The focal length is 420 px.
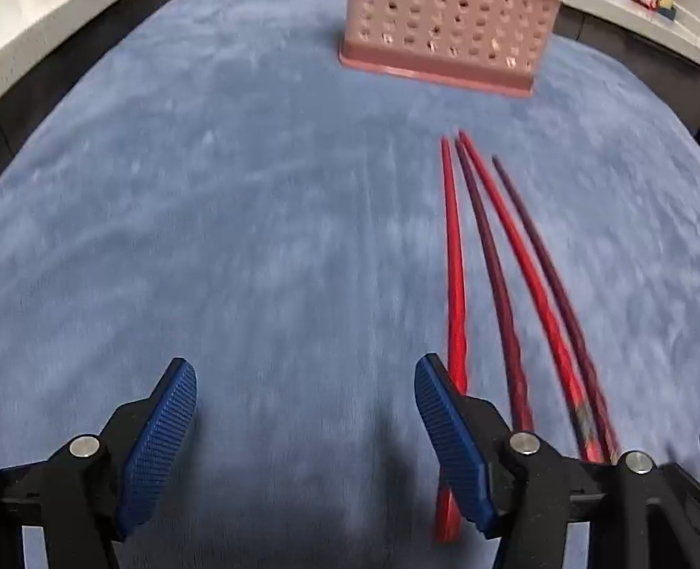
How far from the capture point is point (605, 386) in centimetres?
17.9

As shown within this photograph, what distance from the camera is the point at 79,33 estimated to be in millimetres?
330

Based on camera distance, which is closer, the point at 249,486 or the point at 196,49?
the point at 249,486

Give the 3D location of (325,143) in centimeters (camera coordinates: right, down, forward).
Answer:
(-1.4, -8.8, 25.2)

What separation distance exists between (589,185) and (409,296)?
18.8 cm

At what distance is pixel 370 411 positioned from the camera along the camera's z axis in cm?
16.1

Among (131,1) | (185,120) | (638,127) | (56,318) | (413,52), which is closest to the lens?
(56,318)

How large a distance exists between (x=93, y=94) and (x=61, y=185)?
0.12 meters

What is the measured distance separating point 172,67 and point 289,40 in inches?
4.53

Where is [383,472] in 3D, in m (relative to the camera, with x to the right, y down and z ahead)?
(0.014, 0.071, 0.148)

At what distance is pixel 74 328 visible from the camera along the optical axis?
0.525 ft

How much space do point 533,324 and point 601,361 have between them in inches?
1.78

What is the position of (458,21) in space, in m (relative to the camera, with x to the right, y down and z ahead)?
(0.095, -0.210, 0.285)

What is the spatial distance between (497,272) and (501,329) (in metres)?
0.03

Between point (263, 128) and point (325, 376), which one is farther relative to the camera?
point (263, 128)

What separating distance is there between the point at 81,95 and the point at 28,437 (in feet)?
0.90

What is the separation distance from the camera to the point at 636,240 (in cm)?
24.4

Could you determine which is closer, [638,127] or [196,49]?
[196,49]

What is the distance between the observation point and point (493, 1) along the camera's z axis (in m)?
0.26

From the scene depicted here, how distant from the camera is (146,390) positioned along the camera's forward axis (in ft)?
0.50

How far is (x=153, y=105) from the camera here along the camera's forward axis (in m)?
0.26

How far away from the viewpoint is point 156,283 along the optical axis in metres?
0.18

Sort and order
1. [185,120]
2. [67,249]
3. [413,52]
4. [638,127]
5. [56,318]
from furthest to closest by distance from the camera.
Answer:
[638,127]
[413,52]
[185,120]
[67,249]
[56,318]
